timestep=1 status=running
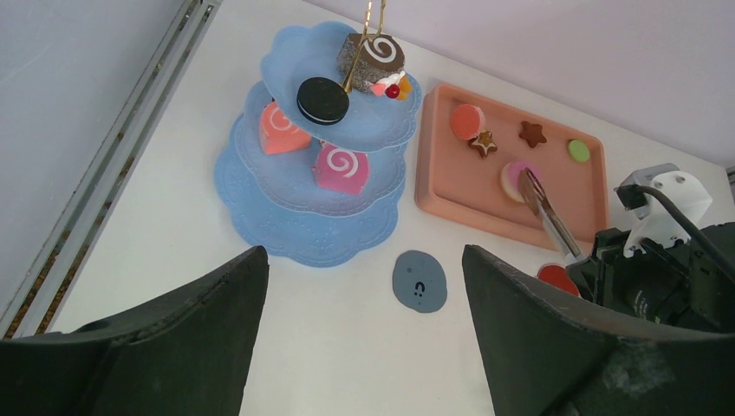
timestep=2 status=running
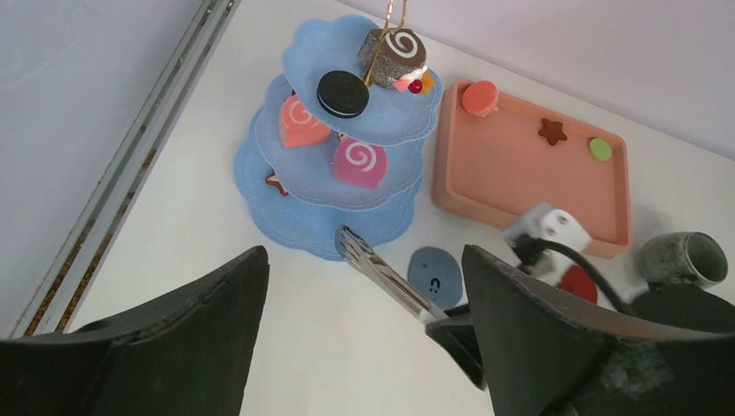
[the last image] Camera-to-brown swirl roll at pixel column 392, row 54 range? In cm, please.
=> about 33.5cm
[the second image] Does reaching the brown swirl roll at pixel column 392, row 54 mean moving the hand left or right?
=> right
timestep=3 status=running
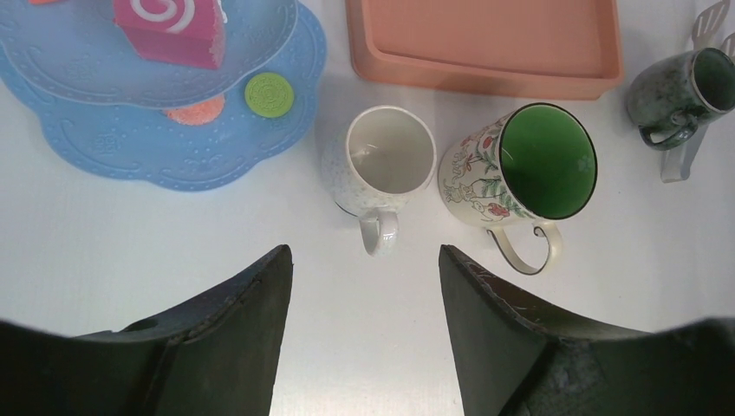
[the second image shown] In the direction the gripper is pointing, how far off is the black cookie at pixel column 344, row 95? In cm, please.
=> about 20.5cm
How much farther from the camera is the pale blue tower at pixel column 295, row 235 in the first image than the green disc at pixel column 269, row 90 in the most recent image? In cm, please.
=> 14.1cm
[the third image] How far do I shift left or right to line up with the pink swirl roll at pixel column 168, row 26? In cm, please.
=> left by 11.5cm
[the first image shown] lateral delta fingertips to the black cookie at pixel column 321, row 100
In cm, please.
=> left by 4.0cm
